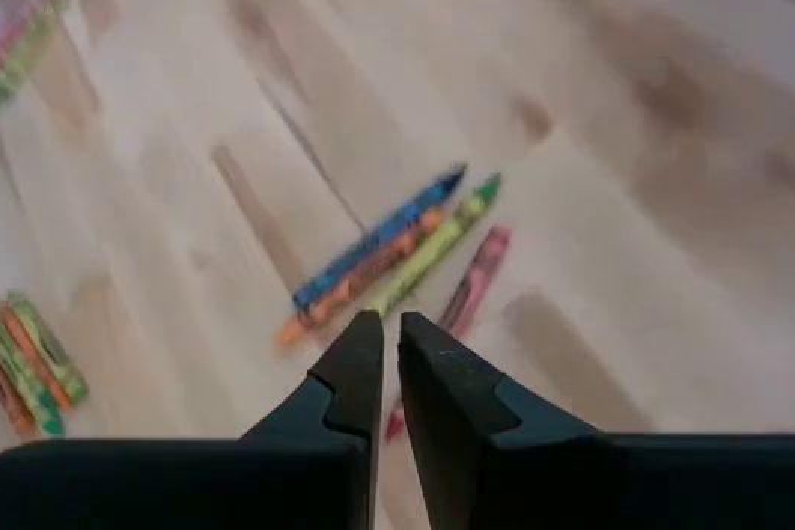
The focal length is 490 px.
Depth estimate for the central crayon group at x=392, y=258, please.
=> 20.2 centimetres
